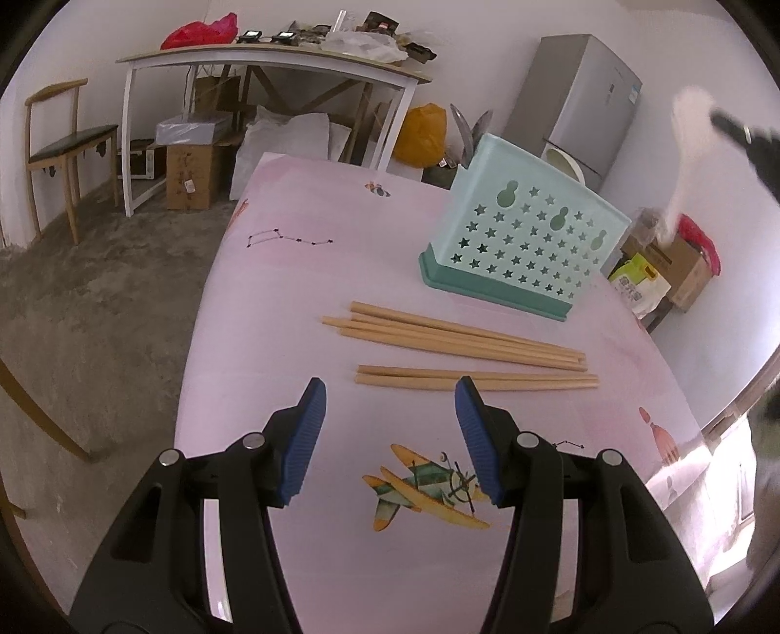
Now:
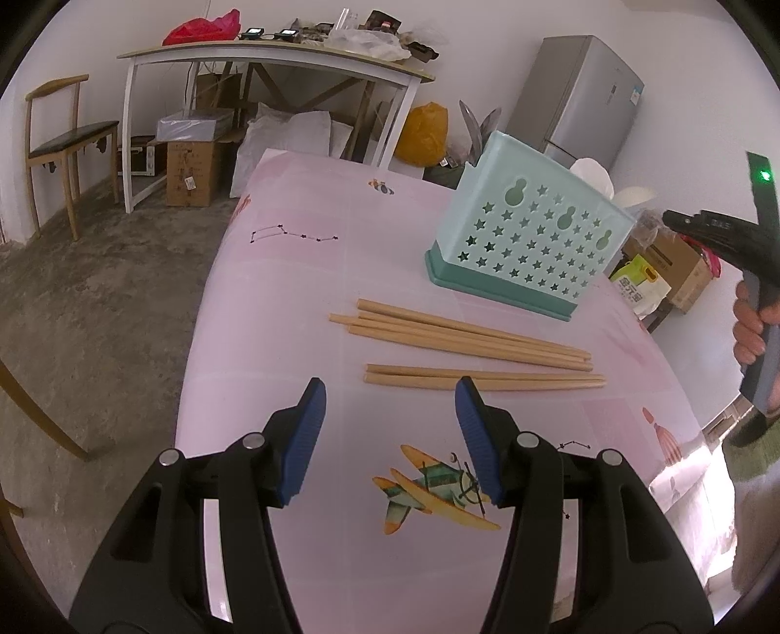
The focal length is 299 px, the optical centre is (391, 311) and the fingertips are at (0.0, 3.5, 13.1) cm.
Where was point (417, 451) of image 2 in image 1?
[407, 450]
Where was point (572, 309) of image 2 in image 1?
[567, 309]
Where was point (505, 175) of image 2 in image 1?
[497, 178]
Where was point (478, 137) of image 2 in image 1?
[469, 140]
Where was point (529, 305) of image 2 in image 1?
[523, 305]
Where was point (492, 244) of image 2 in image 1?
[485, 246]
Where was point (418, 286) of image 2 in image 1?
[412, 288]
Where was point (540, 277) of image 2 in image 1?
[534, 277]
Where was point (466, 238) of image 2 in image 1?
[459, 240]
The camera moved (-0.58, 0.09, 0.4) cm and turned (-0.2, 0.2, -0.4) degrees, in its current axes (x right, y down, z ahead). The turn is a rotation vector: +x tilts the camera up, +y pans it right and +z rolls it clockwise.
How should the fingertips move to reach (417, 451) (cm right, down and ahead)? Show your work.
Same point in image 1: (407, 450)
Lens distortion: small
Without the rotation = (407, 450) rotated by (0.2, -0.2, 0.4) degrees = (405, 449)
Parallax in x = 405 - 417 = -12 px
Pixels from centre = 405 - 391 = 14 px
Depth = (focal length * move right - pixels from centre * move ahead) / parallax = (299 * (-0.58) - 14 * 0.4) / (-12) = (-173.42 - 5.6) / (-12) = -179.02 / (-12) = 14.9 cm
Right of the camera ≈ 1.4 cm
Down from the camera ≈ 7.6 cm
From the fingertips = (right, down, depth) - fingertips = (1.4, 7.6, 14.9) - (0.0, 3.5, 13.1) = (1.4, 4.1, 1.8) cm
Is that point where the fingertips would close? no
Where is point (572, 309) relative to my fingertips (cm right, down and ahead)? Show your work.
Same point in image 1: (567, 309)
Lens distortion: too large to triangulate
Depth ≈ 29.7 cm
Right of the camera ≈ 20.7 cm
Down from the camera ≈ -0.2 cm
From the fingertips = (right, down, depth) - fingertips = (20.7, -0.2, 29.7) - (0.0, 3.5, 13.1) = (20.7, -3.7, 16.6) cm
Is that point where the fingertips would close? no
